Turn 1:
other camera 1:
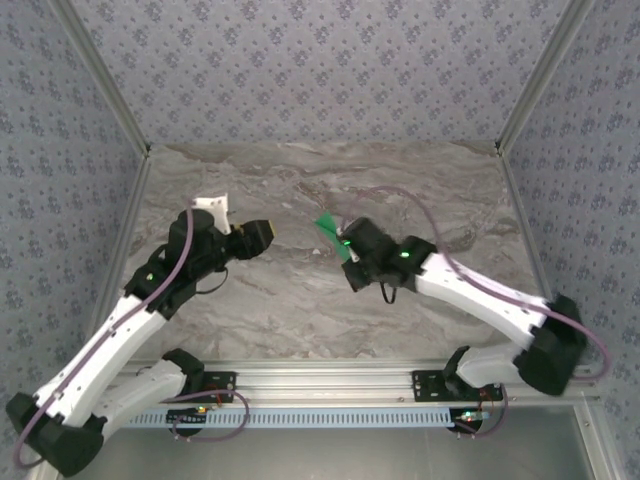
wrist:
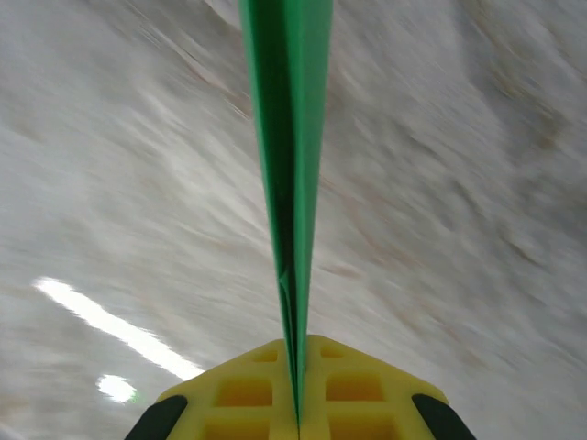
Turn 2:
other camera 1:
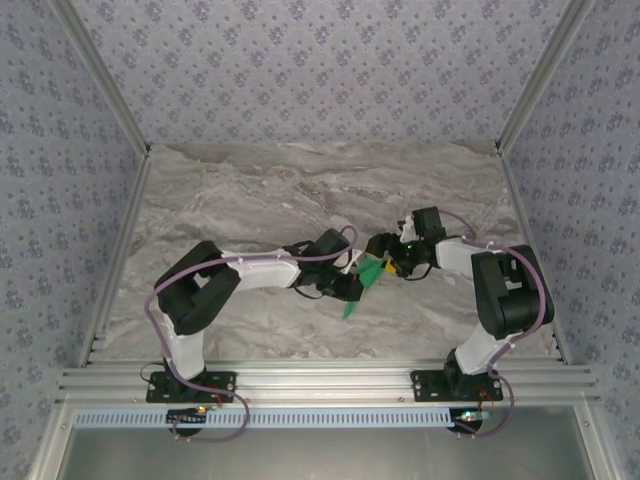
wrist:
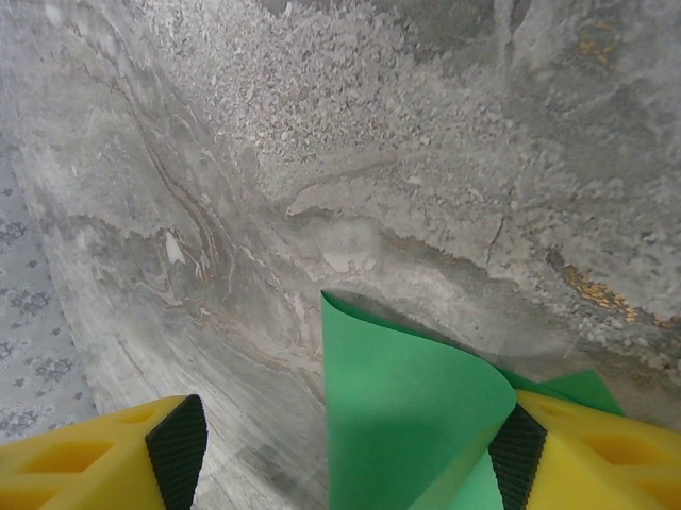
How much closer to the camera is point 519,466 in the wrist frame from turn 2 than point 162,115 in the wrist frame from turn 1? 159 mm.
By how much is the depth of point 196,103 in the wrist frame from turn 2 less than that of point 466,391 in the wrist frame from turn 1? 75 mm.
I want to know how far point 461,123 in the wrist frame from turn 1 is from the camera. Around 244 mm.
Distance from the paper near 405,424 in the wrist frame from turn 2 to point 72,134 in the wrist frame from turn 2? Around 314 mm.
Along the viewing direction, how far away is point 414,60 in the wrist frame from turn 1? Around 246 mm.
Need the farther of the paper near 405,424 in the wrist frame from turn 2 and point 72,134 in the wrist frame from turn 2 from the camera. Point 72,134 in the wrist frame from turn 2.
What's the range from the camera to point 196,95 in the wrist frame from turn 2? Around 155 mm.
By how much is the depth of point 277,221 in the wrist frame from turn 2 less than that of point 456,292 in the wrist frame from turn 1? 96 mm.
